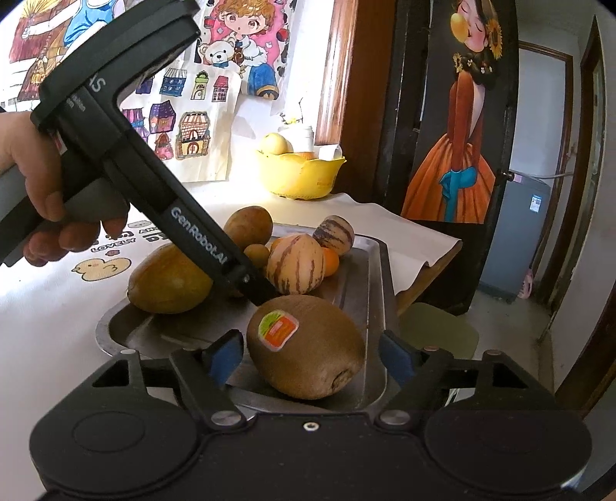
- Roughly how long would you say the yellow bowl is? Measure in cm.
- It's 16 cm long.
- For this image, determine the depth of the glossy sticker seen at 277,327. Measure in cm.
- The camera is 12 cm from the glossy sticker seen at 277,327.
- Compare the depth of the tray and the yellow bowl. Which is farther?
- Farther: the yellow bowl
